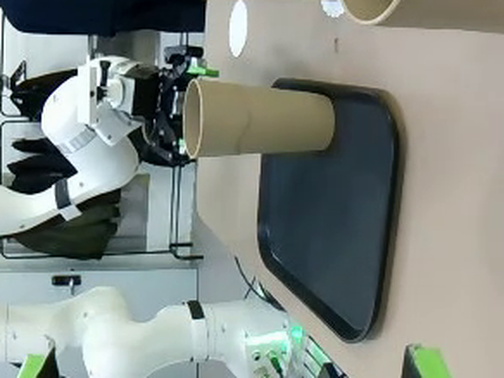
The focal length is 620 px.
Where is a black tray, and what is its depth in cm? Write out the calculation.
Location: (328, 204)
Opposite edges: (314, 312), (342, 86)
Span in the image = √((342 - 314)² + (312 - 86)²) = 228 px
True span ≈ 26.6 cm
Depth = focal length · true span / span in the image = 620 · 26.6 / 228 = 72.3 cm
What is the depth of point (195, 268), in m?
4.663
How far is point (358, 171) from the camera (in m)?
0.640
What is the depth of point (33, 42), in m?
4.124
